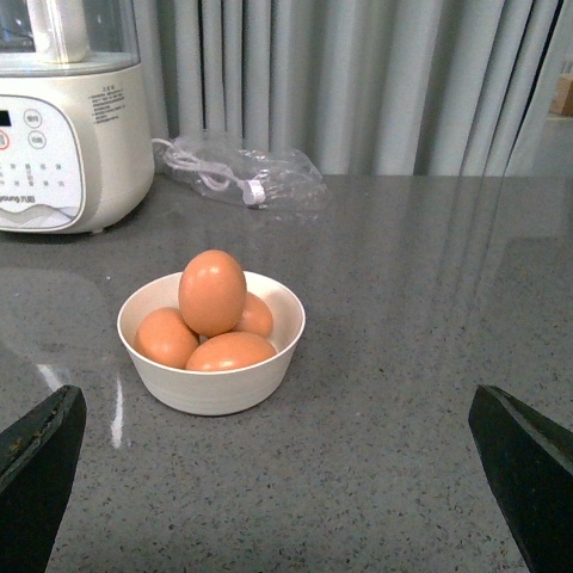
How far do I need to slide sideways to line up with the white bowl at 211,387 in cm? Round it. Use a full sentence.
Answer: Lining my fingers up with the white bowl at 211,387 takes a sideways move of 2 centimetres to the left.
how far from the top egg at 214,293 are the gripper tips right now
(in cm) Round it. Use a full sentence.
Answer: The distance separating the top egg at 214,293 from the fingertips is 18 centimetres.
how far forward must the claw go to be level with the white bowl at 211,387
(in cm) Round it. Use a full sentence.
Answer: The along-axis distance from the fingertips to the white bowl at 211,387 works out to 13 centimetres.
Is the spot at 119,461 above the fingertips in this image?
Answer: No.
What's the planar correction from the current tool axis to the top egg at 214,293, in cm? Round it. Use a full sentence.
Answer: In the end effector's frame, pointing the fingers straight at the top egg at 214,293 calls for a shift of 2 centimetres to the left and 7 centimetres down.
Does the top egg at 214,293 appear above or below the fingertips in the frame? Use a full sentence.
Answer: The top egg at 214,293 appears above the fingertips in the frame.
